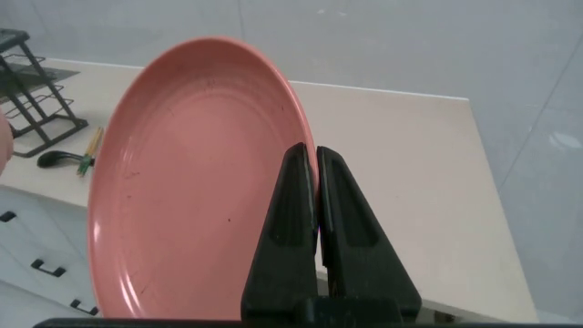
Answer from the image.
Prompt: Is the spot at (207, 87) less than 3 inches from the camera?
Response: No

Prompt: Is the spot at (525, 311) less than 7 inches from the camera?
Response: No

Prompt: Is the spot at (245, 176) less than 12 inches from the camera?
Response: Yes

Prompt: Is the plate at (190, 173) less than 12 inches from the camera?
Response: Yes

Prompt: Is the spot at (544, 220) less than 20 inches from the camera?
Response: No

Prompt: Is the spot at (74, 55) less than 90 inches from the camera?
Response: Yes

